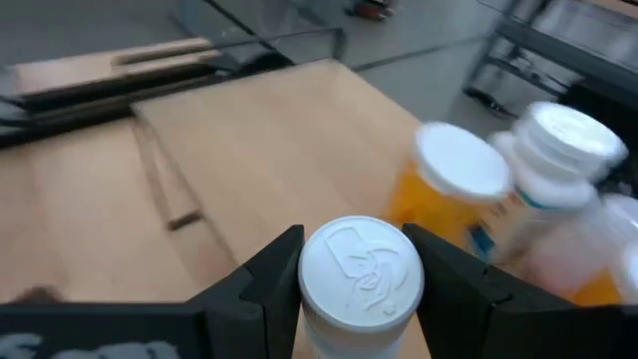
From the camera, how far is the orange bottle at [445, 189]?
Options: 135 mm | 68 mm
135 mm

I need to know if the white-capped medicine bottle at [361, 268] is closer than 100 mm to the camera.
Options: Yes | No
Yes

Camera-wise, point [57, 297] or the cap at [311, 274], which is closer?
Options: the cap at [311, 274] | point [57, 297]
the cap at [311, 274]

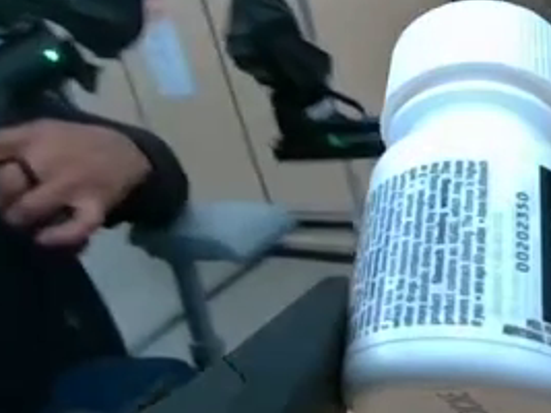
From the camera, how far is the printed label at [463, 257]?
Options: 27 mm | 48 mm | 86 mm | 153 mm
86 mm

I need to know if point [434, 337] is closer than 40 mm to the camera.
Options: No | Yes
No

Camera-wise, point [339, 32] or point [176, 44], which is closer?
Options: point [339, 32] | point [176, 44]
point [339, 32]

